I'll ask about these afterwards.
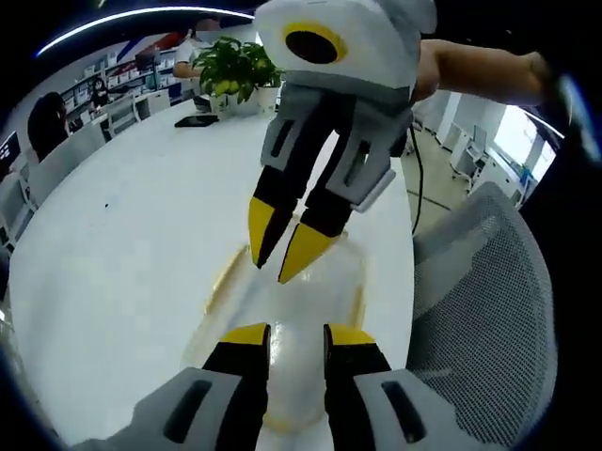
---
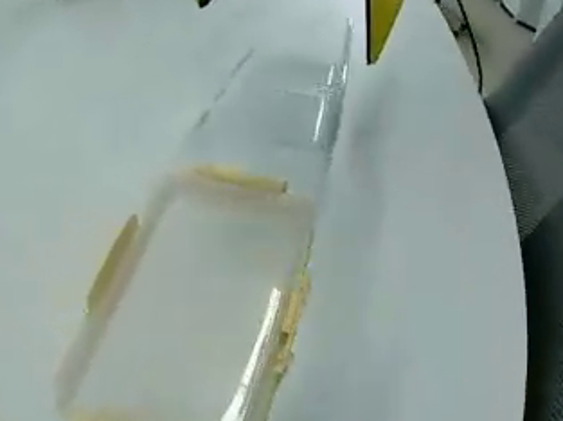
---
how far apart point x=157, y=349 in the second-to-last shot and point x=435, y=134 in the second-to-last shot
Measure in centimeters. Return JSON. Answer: {"result_cm": 552.6}
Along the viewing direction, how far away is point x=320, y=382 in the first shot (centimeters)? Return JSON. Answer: {"result_cm": 15.7}
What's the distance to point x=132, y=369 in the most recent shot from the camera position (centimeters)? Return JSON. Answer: {"result_cm": 17.5}
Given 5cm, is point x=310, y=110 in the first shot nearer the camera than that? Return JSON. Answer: {"result": false}
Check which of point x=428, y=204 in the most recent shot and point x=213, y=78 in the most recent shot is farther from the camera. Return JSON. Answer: {"result": "point x=213, y=78 in the most recent shot"}
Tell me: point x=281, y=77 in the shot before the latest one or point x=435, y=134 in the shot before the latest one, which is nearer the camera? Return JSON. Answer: {"result": "point x=281, y=77 in the shot before the latest one"}
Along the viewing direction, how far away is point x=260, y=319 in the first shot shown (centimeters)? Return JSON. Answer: {"result_cm": 19.7}
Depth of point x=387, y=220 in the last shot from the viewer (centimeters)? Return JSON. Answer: {"result_cm": 26.0}
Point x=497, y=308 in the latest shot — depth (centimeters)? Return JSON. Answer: {"result_cm": 22.5}
